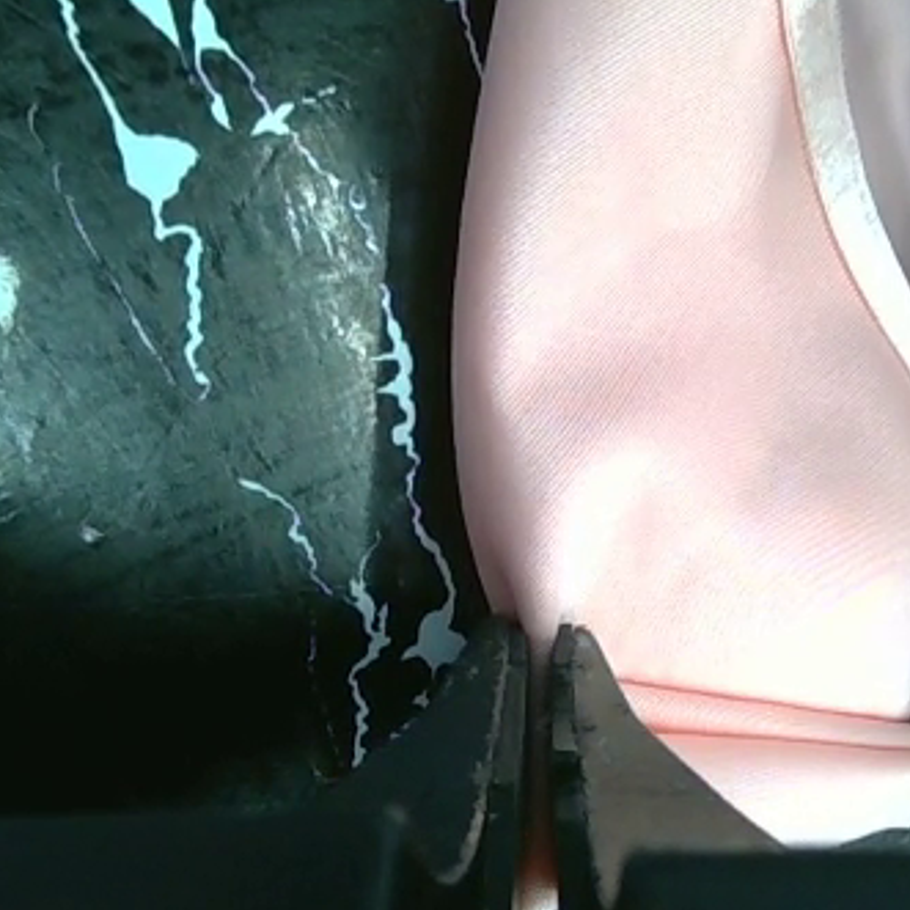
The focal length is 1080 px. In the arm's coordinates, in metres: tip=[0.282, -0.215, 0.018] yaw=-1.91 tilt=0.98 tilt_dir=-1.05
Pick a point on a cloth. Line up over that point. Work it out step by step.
Cloth: pixel (727, 455)
Where the gripper would land: (548, 652)
Offset right in the picture ≈ 0.032 m
Offset up in the picture ≈ 0.025 m
Picture right, in the arm's axes = (cos(yaw), sin(yaw)) = (cos(-1.91), sin(-1.91)) = (-0.333, -0.943)
Picture up, in the arm's axes = (-sin(yaw), cos(yaw)) = (0.943, -0.333)
Move = offset right × picture right + offset up × picture up = 0.032 × (-0.333, -0.943) + 0.025 × (0.943, -0.333) = (0.013, -0.039) m
Goal = tip + move = (0.282, -0.215) + (0.013, -0.039) = (0.295, -0.254) m
Distance to move = √(0.013² + (-0.039)²) = 0.041 m
Lined up before moving (within 0.02 m)? 0.041 ≥ 0.02, so no
